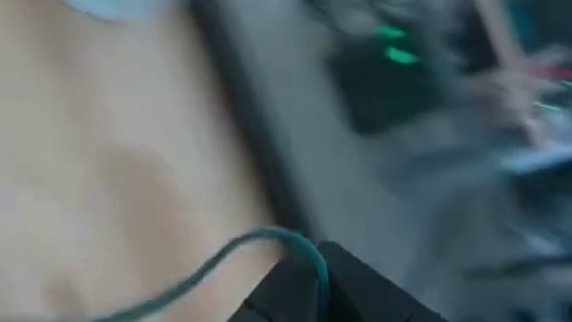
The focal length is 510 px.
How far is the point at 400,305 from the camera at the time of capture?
75mm

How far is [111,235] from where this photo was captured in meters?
0.214

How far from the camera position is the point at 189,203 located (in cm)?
26.2

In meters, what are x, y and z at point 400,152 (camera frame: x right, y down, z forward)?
(0.659, -0.047, 2.958)

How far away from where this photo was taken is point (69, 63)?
0.226 metres

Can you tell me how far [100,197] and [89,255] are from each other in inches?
1.04

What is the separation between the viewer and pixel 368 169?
2.753m

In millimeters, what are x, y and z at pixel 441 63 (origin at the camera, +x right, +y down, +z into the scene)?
(817, -513, 2722)

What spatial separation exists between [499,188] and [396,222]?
644 millimetres

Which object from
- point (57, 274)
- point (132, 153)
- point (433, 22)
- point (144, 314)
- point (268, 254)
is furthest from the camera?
point (433, 22)

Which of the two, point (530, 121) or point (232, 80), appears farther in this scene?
point (530, 121)

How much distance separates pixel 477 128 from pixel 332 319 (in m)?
2.968

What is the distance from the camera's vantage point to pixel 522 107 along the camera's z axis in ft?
9.051

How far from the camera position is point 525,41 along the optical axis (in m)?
2.635

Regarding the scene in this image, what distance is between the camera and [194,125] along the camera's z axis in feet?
0.938

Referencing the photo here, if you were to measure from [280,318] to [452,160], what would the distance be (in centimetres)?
303.4

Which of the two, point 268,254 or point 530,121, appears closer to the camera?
point 268,254

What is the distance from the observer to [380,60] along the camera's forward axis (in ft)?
9.004

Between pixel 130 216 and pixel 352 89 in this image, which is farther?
pixel 352 89

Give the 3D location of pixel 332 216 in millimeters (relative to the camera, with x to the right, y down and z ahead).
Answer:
(198, 243, 2217)

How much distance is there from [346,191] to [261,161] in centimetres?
213.4

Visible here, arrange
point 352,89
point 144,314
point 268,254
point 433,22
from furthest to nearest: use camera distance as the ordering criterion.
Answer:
point 352,89
point 433,22
point 268,254
point 144,314

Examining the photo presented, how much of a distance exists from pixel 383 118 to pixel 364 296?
9.363 feet
